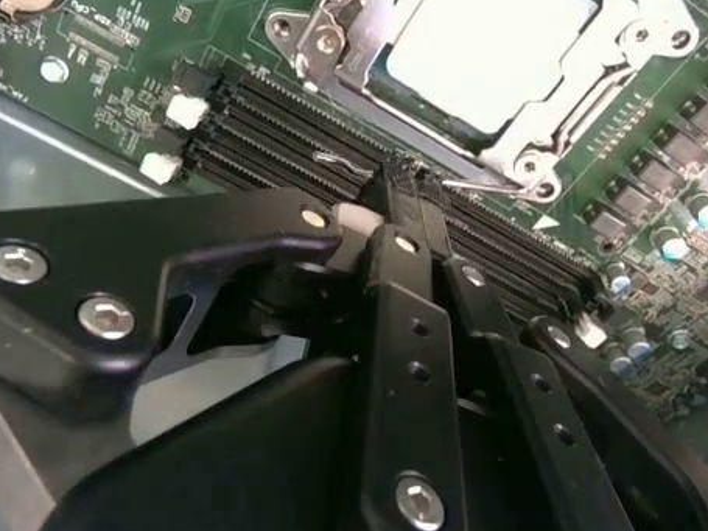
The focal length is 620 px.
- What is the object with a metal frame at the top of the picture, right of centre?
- It is a CPU socket with a bright, shiny square surface inside its metal frame.
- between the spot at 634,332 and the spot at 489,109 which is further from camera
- the spot at 634,332
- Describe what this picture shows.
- A black robotic gripper with silver screws reaches over a green computer circuit board, close to a row of black memory slots and a processor socket.
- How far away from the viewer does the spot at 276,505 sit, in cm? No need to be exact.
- ~6 cm
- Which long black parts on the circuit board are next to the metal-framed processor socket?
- The black memory slots are next to the processor socket.
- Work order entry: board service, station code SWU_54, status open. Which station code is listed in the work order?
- The station code listed is SWU_54.
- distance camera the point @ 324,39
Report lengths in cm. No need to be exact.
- ~16 cm
